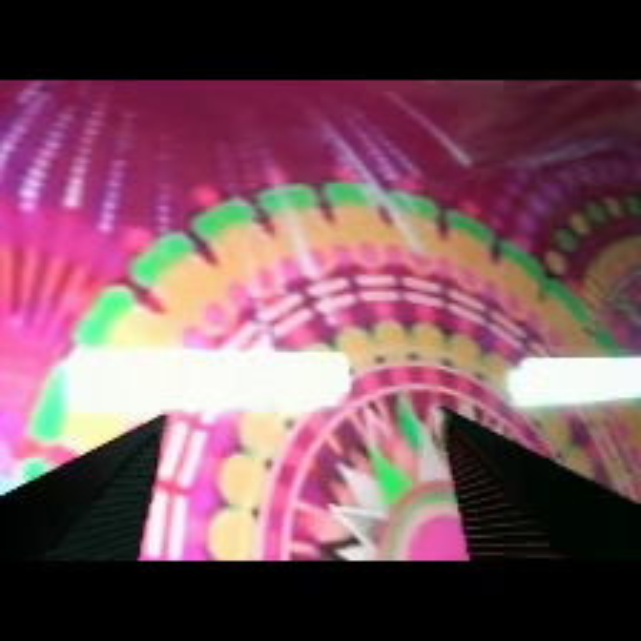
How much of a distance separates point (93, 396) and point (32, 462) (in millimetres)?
52

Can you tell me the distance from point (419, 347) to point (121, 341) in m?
0.23

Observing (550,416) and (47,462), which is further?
(550,416)

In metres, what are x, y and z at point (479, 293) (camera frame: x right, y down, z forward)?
(0.156, -0.033, 0.594)

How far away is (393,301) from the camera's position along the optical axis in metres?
0.55

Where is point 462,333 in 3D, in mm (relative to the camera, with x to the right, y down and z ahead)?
(136, 1, 573)

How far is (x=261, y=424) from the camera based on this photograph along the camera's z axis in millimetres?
472

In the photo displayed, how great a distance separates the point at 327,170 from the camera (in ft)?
1.81

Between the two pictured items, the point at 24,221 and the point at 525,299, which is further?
the point at 525,299

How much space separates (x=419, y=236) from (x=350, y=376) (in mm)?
146

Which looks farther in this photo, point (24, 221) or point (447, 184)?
point (447, 184)

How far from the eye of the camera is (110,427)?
1.398ft

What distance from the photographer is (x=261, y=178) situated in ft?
1.72

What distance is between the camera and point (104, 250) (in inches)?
17.90

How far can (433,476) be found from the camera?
51.9cm

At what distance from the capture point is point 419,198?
23.20 inches

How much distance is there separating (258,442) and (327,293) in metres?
0.13

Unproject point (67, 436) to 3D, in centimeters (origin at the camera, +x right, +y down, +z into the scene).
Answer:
(-13.9, 6.3, 41.4)

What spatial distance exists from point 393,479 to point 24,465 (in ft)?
0.83

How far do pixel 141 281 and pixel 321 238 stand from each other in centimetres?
14.9

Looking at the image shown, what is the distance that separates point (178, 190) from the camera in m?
0.49
